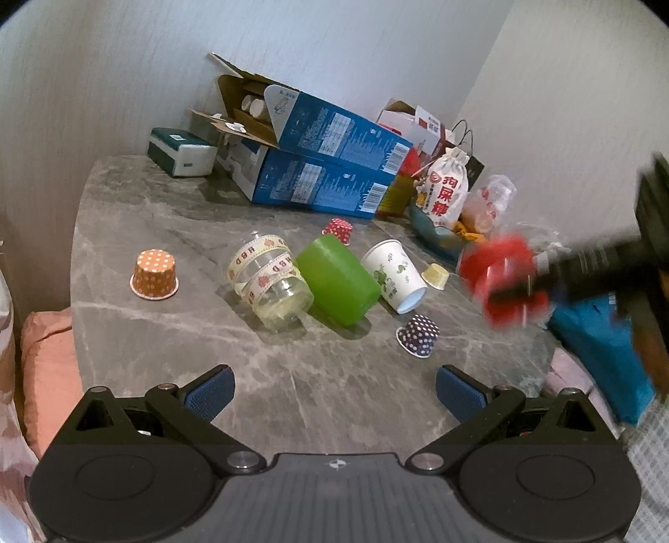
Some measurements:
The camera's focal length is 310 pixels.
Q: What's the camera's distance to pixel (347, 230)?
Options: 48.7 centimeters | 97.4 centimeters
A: 48.7 centimeters
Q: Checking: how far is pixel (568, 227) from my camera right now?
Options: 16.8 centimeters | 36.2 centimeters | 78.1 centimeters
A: 78.1 centimeters
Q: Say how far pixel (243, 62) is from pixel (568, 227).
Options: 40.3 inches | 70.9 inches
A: 40.3 inches
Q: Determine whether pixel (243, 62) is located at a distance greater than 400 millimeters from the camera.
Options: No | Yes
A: Yes
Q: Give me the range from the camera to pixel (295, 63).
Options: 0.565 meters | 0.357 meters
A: 0.565 meters
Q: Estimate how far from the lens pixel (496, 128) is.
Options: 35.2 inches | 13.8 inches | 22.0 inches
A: 35.2 inches
